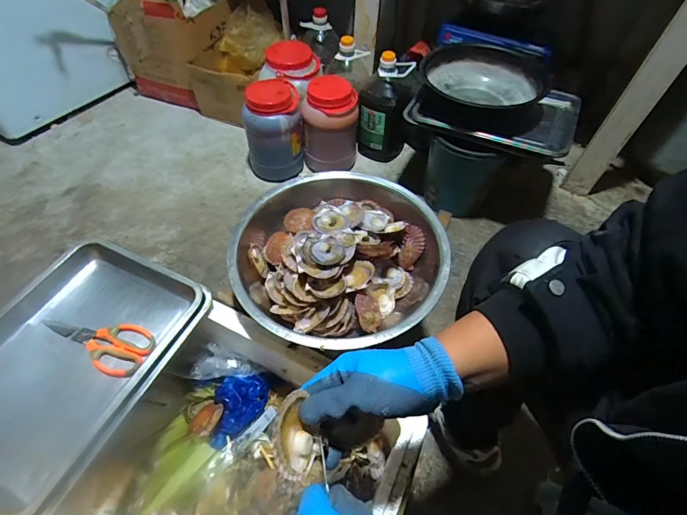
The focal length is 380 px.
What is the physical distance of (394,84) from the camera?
1176mm

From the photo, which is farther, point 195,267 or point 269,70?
point 269,70

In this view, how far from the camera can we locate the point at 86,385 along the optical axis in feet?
1.97

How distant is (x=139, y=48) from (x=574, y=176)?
1.64 metres

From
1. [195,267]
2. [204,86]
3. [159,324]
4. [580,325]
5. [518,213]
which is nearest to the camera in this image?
[580,325]

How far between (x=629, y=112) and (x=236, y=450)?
53.92 inches

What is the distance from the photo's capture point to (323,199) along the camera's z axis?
32.06 inches

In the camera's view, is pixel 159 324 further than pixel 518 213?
No

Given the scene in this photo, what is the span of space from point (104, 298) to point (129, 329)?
94mm

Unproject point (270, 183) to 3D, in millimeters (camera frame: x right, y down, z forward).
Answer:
(-254, -257, 1304)

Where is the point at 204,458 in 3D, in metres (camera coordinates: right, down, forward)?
(-0.236, 0.343, 0.642)

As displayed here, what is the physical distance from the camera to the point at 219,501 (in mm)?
660

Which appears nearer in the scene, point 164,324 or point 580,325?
point 580,325

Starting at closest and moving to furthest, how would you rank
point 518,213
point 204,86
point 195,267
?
point 195,267 < point 518,213 < point 204,86

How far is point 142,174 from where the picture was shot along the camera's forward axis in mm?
1288

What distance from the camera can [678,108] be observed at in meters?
1.10

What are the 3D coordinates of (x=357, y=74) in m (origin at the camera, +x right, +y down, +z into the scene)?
(0.049, -0.634, 1.306)

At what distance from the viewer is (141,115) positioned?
1540 mm

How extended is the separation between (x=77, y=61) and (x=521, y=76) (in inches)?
61.89

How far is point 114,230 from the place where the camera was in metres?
1.14

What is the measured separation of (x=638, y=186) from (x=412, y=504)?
1248 millimetres

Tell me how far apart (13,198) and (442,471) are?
4.930ft

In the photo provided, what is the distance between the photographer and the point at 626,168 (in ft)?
4.14
